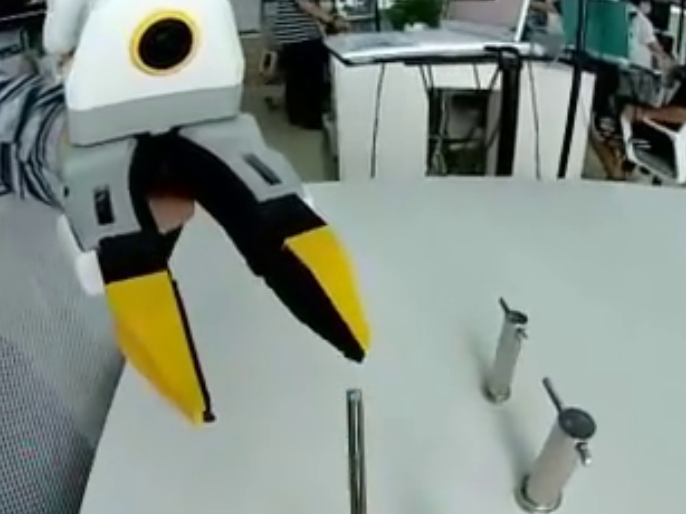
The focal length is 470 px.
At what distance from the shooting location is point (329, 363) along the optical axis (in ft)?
1.026

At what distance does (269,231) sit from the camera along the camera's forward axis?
6.39 inches

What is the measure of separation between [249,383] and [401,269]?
0.176 metres

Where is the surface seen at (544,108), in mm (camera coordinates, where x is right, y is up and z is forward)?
(856, 673, 1853)

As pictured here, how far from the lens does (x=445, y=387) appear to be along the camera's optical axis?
0.288m

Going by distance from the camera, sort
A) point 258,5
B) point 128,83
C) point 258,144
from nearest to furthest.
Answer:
point 128,83 → point 258,144 → point 258,5

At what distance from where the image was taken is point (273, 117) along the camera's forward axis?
405.9 cm

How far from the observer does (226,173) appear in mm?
182

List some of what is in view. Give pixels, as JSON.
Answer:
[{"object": "cotter pin", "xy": [354, 470]}]

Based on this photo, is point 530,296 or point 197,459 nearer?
point 197,459

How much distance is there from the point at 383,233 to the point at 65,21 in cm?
35.8

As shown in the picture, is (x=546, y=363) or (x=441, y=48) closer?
(x=546, y=363)

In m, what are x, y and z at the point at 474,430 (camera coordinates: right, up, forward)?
(0.079, -0.100, 0.257)

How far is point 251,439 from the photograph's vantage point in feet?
0.846

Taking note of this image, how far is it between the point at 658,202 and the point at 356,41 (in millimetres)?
524

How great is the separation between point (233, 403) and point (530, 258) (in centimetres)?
30.1

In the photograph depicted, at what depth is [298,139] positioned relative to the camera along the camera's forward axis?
3.378 meters

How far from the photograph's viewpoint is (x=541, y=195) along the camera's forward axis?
1.823 ft
